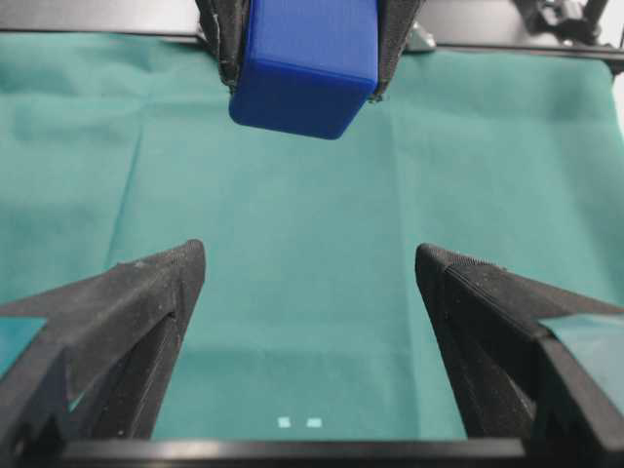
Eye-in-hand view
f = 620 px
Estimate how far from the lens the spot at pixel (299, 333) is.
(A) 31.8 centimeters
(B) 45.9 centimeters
B

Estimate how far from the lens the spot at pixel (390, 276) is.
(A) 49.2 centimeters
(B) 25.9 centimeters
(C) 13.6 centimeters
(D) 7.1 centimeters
A

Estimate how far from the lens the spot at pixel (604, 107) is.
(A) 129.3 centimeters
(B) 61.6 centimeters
B

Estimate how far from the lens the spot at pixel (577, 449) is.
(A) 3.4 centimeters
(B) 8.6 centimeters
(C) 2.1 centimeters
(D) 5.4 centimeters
B

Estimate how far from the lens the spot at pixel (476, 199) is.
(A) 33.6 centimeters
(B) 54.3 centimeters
B

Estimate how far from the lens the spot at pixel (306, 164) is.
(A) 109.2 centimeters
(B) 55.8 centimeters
B

